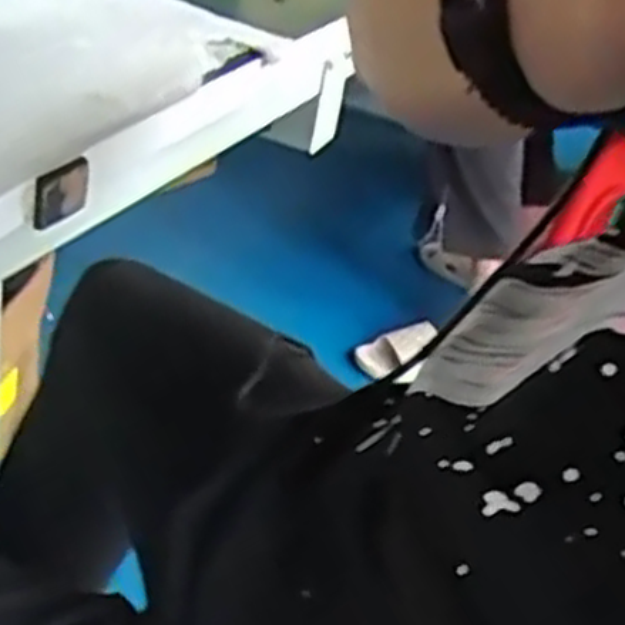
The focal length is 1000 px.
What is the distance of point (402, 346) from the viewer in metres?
1.70

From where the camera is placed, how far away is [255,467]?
386 millimetres

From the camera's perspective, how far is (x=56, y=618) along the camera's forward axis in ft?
1.26

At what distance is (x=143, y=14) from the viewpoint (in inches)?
19.87

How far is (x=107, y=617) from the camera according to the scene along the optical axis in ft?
1.30

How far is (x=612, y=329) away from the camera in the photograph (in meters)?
0.25

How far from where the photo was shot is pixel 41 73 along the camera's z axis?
40.6cm

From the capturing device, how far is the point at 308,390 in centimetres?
62.8
